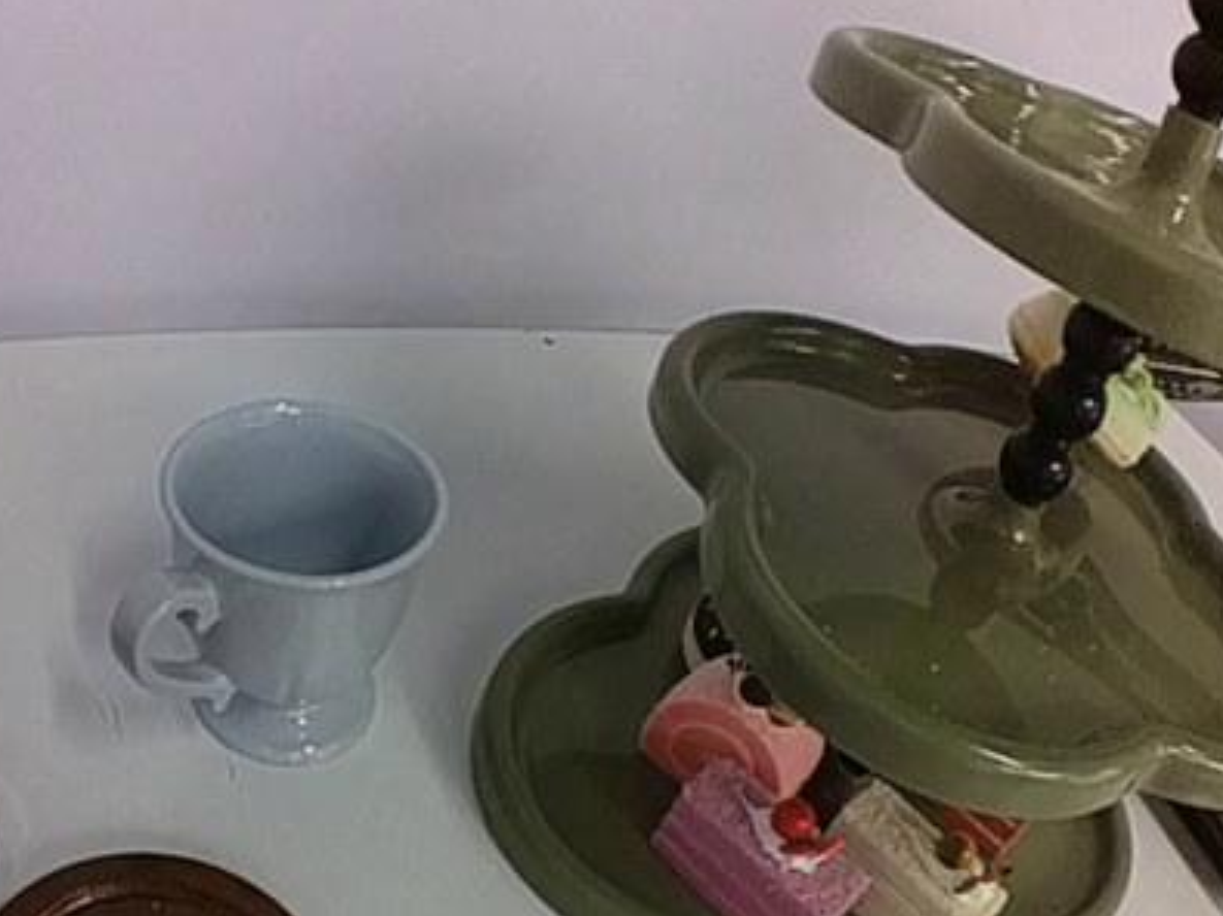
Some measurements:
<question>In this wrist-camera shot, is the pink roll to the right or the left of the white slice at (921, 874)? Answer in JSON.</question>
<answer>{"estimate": "left"}</answer>
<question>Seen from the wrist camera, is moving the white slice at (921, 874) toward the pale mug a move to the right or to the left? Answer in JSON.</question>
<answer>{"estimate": "left"}</answer>
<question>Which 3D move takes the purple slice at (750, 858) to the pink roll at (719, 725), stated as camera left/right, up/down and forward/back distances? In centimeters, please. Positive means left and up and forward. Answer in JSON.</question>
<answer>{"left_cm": 0.5, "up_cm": 3.9, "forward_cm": 3.3}</answer>
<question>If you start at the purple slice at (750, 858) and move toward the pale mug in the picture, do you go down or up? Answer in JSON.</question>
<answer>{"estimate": "up"}</answer>
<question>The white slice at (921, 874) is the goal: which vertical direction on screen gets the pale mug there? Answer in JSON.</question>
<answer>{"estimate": "down"}</answer>
